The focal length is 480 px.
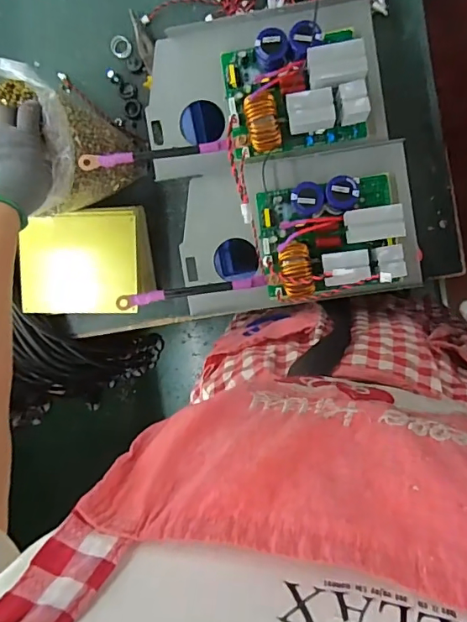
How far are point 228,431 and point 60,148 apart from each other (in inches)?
16.17

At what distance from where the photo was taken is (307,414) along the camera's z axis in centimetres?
26.1

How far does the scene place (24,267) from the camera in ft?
2.14

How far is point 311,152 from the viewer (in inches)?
20.60

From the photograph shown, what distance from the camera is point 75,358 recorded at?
741 mm

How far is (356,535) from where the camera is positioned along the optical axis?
0.673 feet

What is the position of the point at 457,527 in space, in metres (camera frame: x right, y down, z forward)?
(0.096, 0.092, 0.208)

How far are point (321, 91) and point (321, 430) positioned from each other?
1.131ft

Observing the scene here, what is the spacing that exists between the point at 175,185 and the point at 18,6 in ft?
1.09

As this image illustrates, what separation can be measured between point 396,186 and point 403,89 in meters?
0.15

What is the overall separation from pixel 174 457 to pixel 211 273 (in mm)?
351

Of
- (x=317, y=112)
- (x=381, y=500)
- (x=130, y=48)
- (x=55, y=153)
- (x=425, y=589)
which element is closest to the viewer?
(x=425, y=589)

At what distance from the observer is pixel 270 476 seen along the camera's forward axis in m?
0.23

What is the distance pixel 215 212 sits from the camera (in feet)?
1.83

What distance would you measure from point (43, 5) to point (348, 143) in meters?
0.47

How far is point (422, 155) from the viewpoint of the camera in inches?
23.23

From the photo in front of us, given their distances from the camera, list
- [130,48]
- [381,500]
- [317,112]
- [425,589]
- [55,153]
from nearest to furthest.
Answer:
[425,589]
[381,500]
[317,112]
[55,153]
[130,48]

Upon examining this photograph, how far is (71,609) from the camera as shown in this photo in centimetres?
18.6

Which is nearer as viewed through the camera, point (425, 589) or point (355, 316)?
point (425, 589)

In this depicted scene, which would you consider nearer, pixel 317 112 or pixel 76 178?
pixel 317 112

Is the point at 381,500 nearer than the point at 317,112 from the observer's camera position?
Yes

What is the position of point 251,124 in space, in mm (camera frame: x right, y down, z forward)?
(19, -194, 479)

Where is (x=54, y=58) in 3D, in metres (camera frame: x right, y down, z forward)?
(-0.246, -0.348, 0.639)
